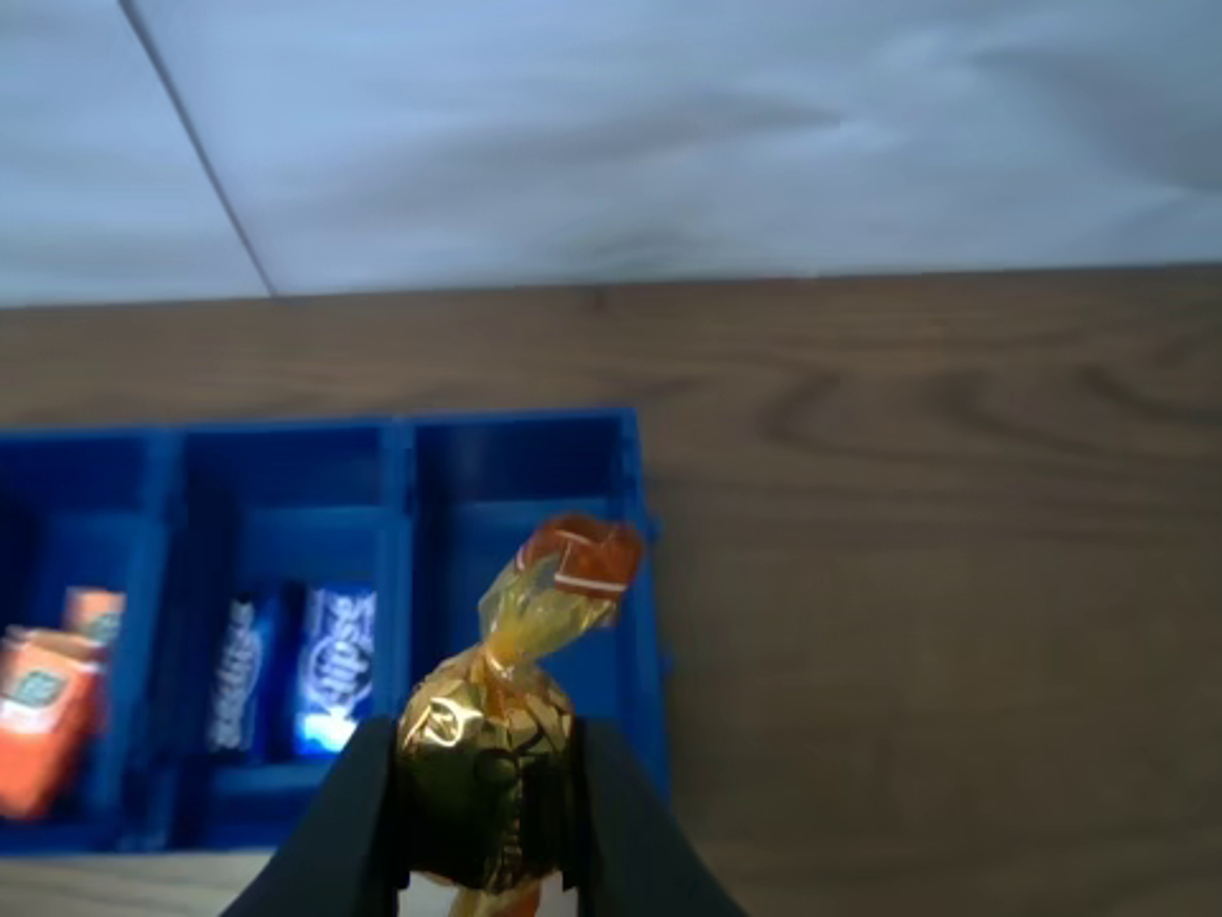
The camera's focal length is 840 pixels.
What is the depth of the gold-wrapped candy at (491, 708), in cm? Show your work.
Real size ≈ 1.7 cm
Opposite edges: (416, 690), (572, 728)
Apparent size = √((572 − 416)² + (728 − 690)²) = 161 px
Depth = focal length × real size / apparent size = 840 × 1.7 / 161 = 8.9 cm
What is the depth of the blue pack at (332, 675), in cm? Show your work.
Real size ≈ 7.0 cm
Opposite edges: (326, 752), (339, 587)
Apparent size = √((339 − 326)² + (752 − 587)²) = 166 px
Depth = focal length × real size / apparent size = 840 × 7.0 / 166 = 35.4 cm
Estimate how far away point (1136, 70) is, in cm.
33.6
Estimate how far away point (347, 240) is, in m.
0.425
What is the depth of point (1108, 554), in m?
0.396
